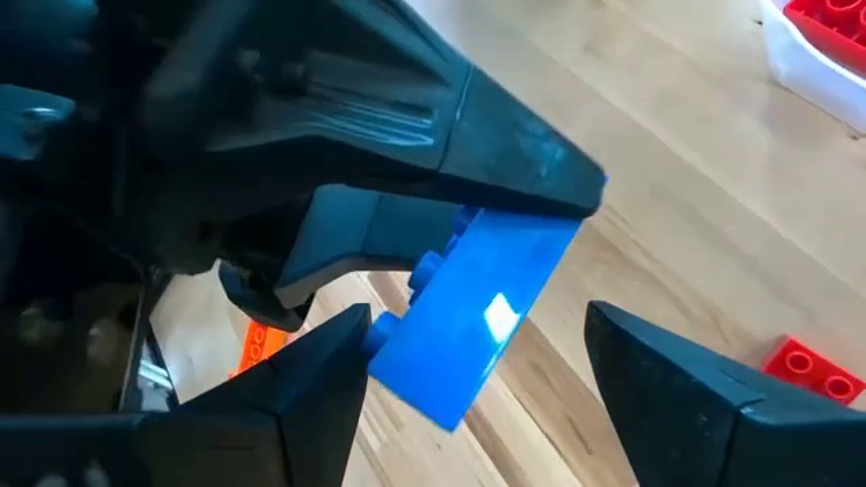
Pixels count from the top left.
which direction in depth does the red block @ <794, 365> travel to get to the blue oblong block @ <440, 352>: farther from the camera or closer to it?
closer

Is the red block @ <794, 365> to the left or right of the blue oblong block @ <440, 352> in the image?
right

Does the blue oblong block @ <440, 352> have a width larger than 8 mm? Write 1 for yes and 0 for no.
1

